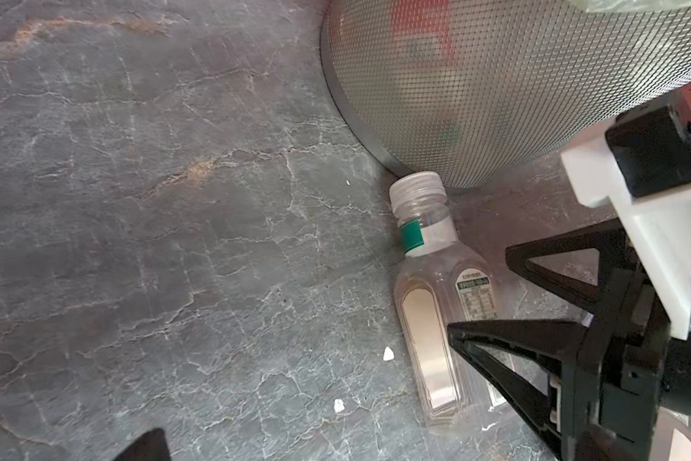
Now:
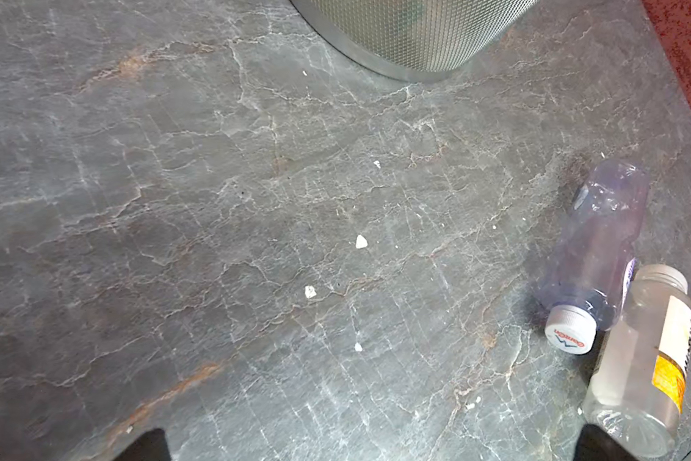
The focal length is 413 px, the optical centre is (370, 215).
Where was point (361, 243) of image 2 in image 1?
[388, 355]
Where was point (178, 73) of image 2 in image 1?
[237, 180]
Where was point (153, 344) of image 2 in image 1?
[190, 458]
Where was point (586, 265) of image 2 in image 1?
hidden
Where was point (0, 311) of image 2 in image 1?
[54, 419]
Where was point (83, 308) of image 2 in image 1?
[130, 418]
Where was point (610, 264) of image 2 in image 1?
hidden
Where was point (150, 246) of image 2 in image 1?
[197, 354]
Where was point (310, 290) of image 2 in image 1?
[339, 404]
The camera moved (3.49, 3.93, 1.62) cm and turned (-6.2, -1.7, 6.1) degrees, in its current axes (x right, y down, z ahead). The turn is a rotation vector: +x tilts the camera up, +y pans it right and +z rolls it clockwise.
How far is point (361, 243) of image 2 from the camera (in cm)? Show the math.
Match in image 1: (388, 355)
Lens distortion: small, but non-square pixels can throw off triangulation
Depth ~ 27.6 cm
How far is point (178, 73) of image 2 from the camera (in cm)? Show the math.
Match in image 1: (237, 180)
Lens distortion: small, but non-square pixels can throw off triangulation
Depth ~ 25.2 cm
